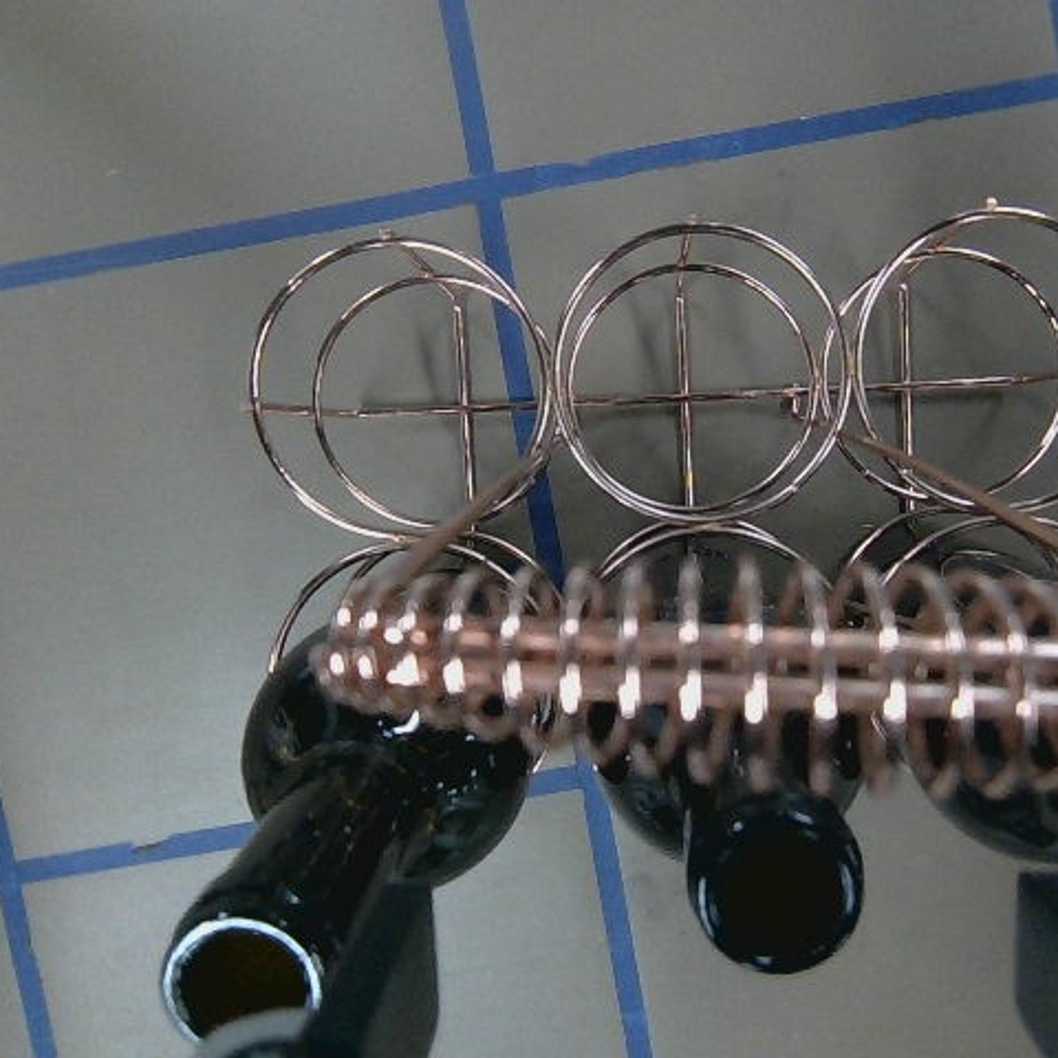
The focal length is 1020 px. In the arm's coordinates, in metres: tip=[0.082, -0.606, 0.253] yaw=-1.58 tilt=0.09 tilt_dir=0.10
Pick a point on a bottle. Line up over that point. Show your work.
Bottle: at (362, 799)
Where the gripper would land: (721, 905)
Offset right in the picture ≈ -0.067 m
Offset up in the picture ≈ 0.007 m
Picture right, in the arm's axes = (cos(yaw), sin(yaw)) = (cos(-1.58), sin(-1.58)) = (-0.009, -1.000)
Picture up, in the arm's axes = (-sin(yaw), cos(yaw)) = (1.000, -0.009)
Move = offset right * picture right + offset up * picture up = -0.067 * (-0.009, -1.000) + 0.007 * (1.000, -0.009) = (0.008, 0.067) m
New position = tip + move = (0.082, -0.606) + (0.008, 0.067) = (0.090, -0.539) m
Length of the move = sqrt(0.008^2 + 0.067^2) = 0.067 m
Lined up before moving (within 0.02 m)? 0.067 >= 0.02, so no
